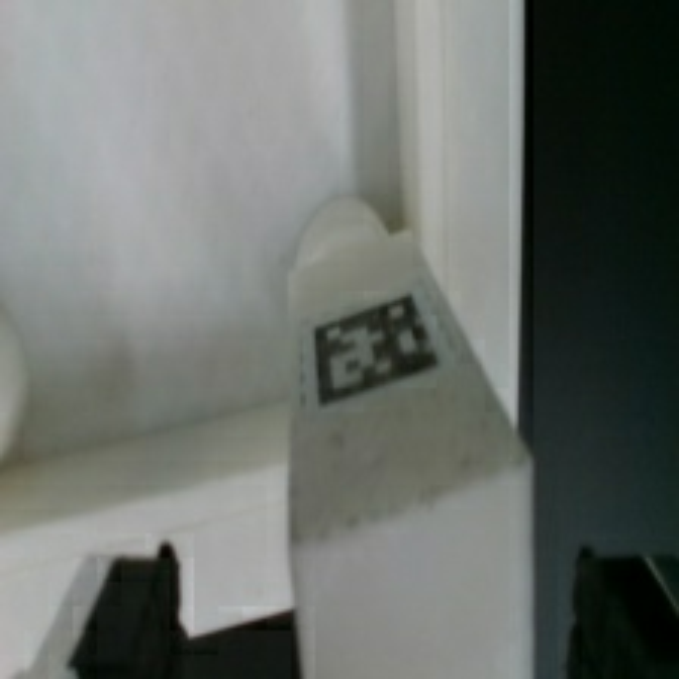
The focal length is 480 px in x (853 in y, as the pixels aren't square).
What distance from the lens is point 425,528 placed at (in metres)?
0.061

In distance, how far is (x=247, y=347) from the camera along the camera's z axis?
0.150 m

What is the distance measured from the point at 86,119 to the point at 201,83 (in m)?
0.032

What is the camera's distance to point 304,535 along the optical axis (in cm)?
6.1

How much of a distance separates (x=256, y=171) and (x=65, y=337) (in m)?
0.064

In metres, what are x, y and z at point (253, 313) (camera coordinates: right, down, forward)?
(-0.028, -0.004, 0.148)

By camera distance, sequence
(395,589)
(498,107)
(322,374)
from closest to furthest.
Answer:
1. (395,589)
2. (322,374)
3. (498,107)

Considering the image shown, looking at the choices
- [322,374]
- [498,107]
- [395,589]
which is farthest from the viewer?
[498,107]

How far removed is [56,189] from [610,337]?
178 millimetres

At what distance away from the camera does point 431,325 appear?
88 mm

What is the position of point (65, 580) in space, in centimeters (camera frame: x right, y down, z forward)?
(-7.6, 3.8, 13.0)

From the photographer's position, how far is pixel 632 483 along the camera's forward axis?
180 millimetres

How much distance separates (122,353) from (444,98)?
10.2cm

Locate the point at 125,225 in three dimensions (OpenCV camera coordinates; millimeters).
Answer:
(-63, -18, 139)

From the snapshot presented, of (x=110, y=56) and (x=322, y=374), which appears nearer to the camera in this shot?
(x=322, y=374)

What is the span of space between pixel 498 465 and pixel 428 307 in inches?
1.31

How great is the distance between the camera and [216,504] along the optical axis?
0.132 meters

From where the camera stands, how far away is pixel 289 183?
0.142m

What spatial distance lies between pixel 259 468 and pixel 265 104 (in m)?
0.058

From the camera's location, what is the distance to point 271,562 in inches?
5.36

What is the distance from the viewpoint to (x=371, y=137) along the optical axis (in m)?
0.142

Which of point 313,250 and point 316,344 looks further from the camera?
point 313,250

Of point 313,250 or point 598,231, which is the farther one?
point 598,231
